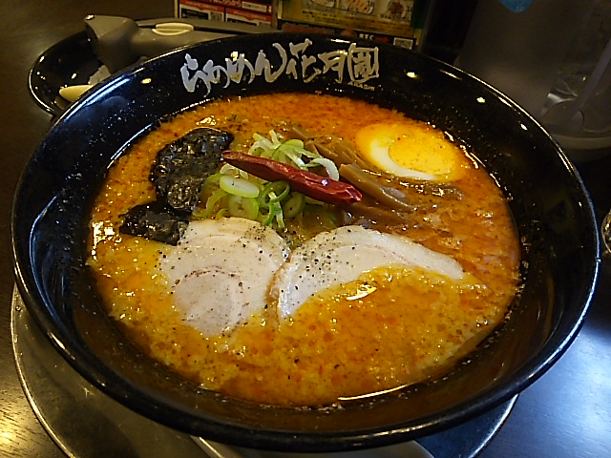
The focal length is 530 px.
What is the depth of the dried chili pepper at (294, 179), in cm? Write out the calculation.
Opposite edges: (222, 155), (360, 201)
Actual span ≈ 5.8 cm
Span in pixels = √((360 − 222)² + (201 − 155)²) = 145 px
Depth = focal length × actual span ÷ span in pixels = 530 × 5.8 ÷ 145 = 21.2 cm
